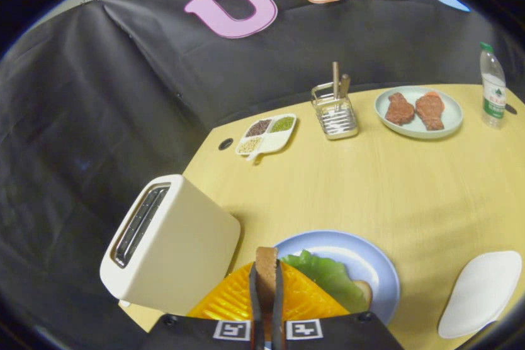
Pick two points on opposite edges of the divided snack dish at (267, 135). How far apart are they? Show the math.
Physical size ≈ 17.8 cm
Edges: (234, 150), (296, 123)
Size in the image = √((296 − 234)² + (150 − 123)²) = 68 px
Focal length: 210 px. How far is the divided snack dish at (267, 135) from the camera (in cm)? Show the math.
Depth = focal length × physical size / size in the image = 210 × 17.8 / 68 = 55.0 cm
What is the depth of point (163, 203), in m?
0.228
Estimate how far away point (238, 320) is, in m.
0.073
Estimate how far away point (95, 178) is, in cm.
51.4
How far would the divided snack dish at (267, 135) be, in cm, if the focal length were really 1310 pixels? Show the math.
Depth = focal length × physical size / size in the image = 1310 × 17.8 / 68 = 342.9 cm
